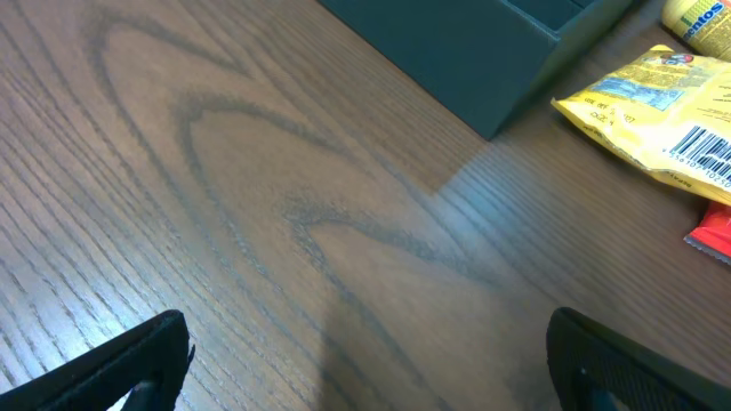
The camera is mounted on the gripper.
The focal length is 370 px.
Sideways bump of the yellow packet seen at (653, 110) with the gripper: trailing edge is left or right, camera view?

left

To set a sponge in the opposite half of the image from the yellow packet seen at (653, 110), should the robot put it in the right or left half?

left

